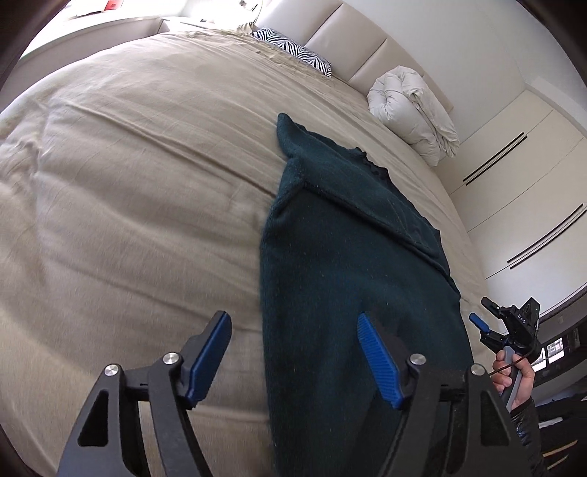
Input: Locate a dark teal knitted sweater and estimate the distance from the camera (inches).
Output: [330, 257], 8.8 in
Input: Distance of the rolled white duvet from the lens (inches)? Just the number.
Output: 40.5
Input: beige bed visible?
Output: Yes.
